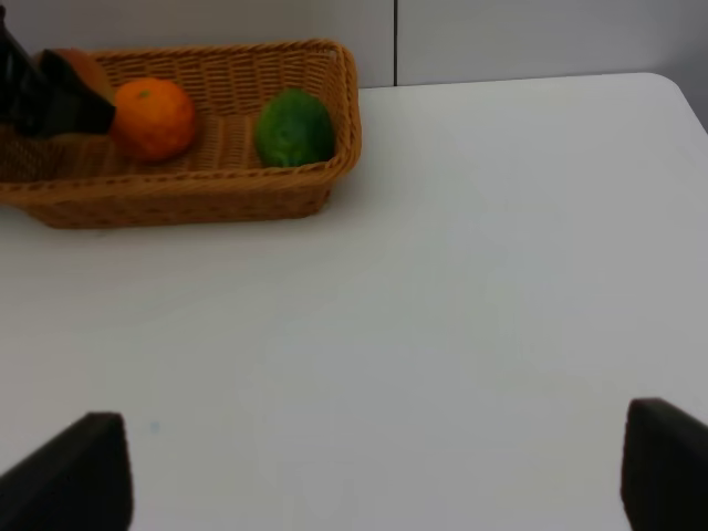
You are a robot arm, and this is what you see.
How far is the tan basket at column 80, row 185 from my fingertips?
Close to 16.5 in.
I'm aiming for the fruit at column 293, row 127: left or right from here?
Pretty sure it's left.
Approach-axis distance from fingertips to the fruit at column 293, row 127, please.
I'd say 16.3 in.
